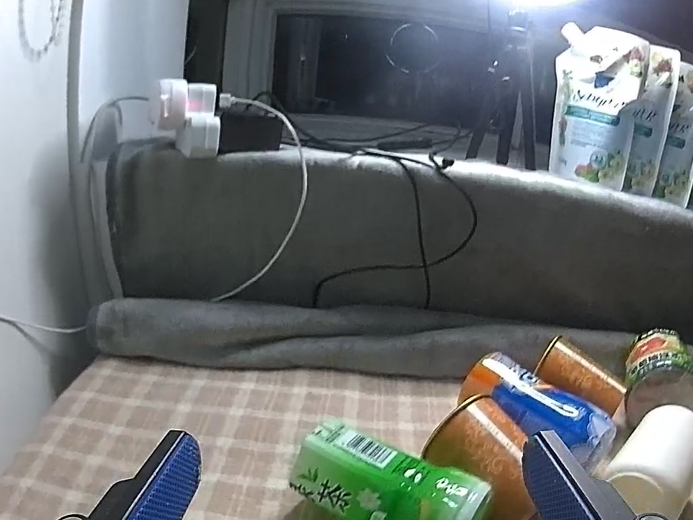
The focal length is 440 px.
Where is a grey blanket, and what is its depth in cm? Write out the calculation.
Position in the image: (371, 339)
Edge pixels: (360, 371), (364, 306)
Span in the image = √((364 − 360)² + (371 − 306)²) = 65 px
Physical span ≈ 6.4 cm
Distance from the camera = focal length × physical span / span in the image = 440 × 6.4 / 65 = 43.3 cm
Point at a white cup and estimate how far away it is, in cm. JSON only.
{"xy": [655, 469], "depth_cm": 23.2}
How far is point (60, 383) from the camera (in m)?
0.406
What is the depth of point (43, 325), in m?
0.374
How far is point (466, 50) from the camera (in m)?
1.011
